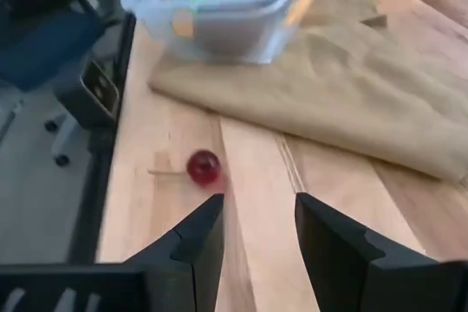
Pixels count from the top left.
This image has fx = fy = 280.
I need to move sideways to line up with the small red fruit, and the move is 3.2 cm left.
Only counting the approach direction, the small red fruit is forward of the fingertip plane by 7.5 cm.
